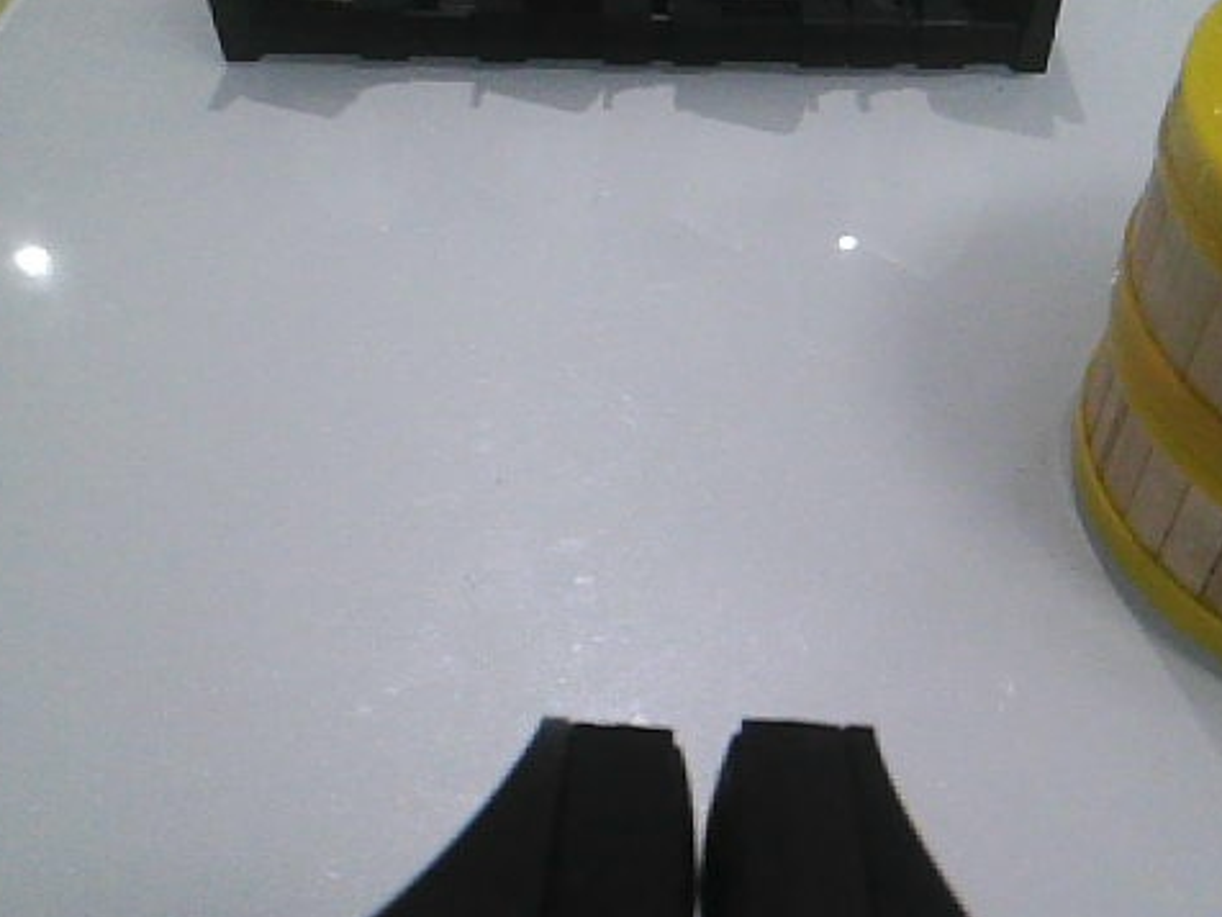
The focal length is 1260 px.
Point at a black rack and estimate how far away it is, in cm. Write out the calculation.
Location: (499, 16)
Edge pixels: (216, 21), (1053, 21)
Span in pixels = 1053 - 216 = 837 px
True span ~ 39.8 cm
Distance = focal length * true span / span in pixels = 1260 * 39.8 / 837 = 59.9 cm
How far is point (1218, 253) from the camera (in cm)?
33.1
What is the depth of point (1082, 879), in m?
0.34
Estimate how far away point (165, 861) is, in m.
0.34
